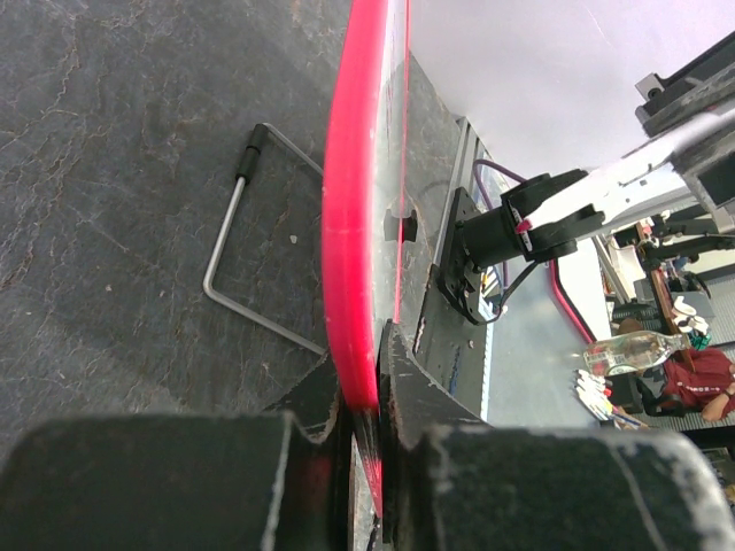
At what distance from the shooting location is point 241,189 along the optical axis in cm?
29.9

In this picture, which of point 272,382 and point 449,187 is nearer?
point 272,382

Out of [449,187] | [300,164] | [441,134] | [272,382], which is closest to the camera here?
[272,382]

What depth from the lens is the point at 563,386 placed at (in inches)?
27.81

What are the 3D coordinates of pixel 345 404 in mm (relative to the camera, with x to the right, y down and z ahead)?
(-6, 25, 87)

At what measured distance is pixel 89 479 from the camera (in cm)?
3.3

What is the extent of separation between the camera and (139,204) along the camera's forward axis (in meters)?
0.239

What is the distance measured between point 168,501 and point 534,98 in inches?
30.98

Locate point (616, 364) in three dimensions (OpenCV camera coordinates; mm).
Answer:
(436, 159, 807)

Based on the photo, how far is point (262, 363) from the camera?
0.884 feet

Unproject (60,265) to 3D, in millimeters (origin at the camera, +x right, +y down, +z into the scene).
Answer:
(-141, -5, 199)

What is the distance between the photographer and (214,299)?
0.840ft

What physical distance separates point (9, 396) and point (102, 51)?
192 mm

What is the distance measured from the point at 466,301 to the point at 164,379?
34.8 centimetres

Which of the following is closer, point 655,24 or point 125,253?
point 125,253

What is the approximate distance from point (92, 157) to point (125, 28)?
0.099 meters

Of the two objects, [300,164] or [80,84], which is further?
[300,164]

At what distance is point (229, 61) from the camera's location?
333 mm

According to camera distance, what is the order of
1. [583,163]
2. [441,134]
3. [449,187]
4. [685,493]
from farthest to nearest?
[583,163], [441,134], [449,187], [685,493]

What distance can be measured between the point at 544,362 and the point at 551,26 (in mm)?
483

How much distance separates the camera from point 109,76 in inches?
9.82

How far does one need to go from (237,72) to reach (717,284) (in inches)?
148.00

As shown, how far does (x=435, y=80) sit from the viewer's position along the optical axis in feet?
2.333
